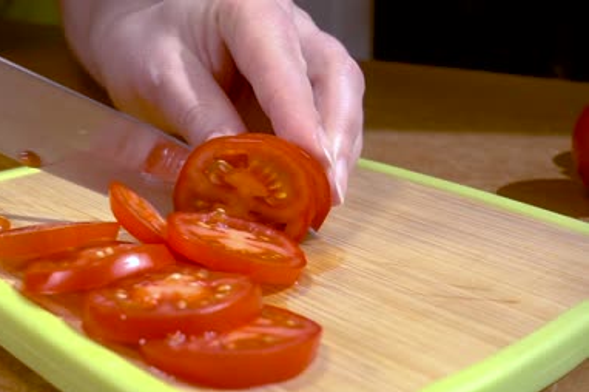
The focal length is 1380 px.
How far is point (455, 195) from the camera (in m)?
0.662
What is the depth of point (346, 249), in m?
0.600
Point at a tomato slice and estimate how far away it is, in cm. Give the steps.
Location: (241, 352)
Edges: (147, 361), (319, 340)
Span in the image = √((319 − 147)² + (361 − 340)²) = 173 px
True span ≈ 6.0 cm
Distance from the camera = focal length × true span / span in the image = 1380 × 6.0 / 173 = 47.9 cm
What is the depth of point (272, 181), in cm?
57.7
